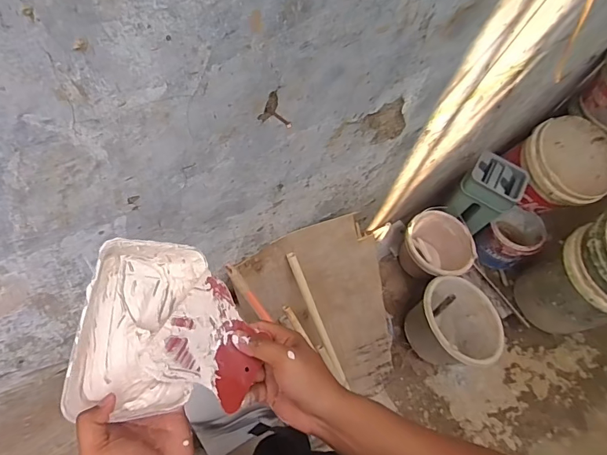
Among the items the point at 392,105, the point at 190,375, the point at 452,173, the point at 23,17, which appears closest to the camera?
the point at 23,17

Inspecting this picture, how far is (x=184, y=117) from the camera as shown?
46.2 centimetres

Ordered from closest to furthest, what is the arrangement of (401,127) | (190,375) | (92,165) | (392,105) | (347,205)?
1. (190,375)
2. (92,165)
3. (392,105)
4. (401,127)
5. (347,205)

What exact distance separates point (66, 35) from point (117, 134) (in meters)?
0.125

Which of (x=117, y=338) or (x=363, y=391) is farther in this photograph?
(x=363, y=391)

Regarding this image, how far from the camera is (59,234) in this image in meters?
0.488

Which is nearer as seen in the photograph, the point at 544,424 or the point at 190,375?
the point at 190,375

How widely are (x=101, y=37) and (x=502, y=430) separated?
1.709m

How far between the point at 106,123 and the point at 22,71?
9.7 cm

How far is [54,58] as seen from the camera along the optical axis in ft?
1.023

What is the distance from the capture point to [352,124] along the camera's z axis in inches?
29.90

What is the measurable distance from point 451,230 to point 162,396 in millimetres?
1448

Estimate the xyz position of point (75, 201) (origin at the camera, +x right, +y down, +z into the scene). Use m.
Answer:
(-0.265, -0.030, 0.459)

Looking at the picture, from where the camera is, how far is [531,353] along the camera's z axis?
1671 millimetres

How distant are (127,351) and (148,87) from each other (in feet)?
0.867

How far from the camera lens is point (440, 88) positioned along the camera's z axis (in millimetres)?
890

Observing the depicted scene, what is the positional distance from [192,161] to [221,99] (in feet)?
0.333

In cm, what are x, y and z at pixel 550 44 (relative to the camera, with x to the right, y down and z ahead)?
(63.0, -47.1, 112.2)

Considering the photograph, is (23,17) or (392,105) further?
(392,105)

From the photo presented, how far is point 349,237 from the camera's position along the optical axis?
111.2cm

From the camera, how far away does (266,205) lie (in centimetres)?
81.4

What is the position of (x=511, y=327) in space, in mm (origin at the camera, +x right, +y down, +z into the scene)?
(808, 392, 1700)

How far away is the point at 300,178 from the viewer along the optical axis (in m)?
0.808
